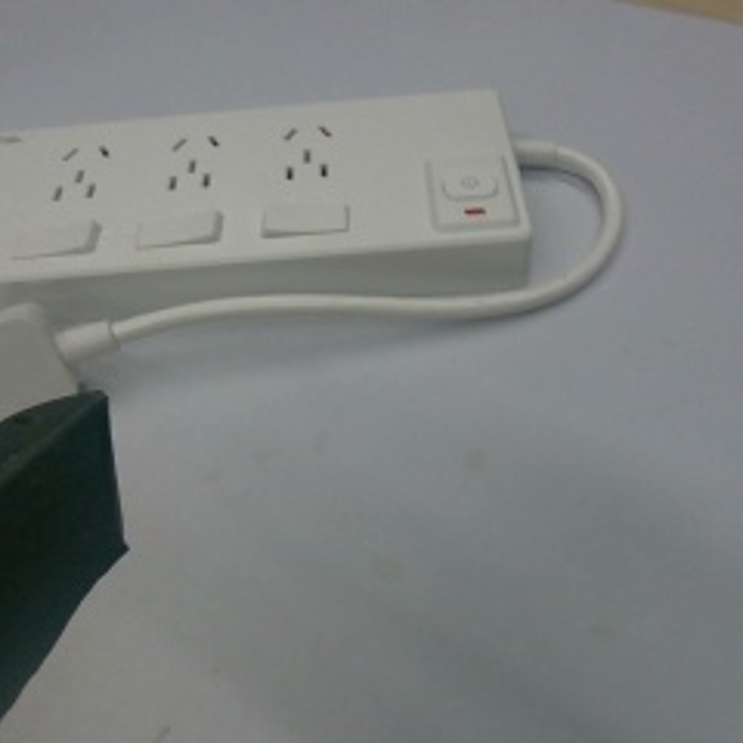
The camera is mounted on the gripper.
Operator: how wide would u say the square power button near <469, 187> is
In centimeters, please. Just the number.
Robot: 2.8
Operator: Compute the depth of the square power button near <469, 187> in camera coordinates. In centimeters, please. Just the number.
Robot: 23.3
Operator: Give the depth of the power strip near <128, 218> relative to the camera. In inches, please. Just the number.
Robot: 9.5
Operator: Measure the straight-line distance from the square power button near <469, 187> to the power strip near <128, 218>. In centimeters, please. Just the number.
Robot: 12.2
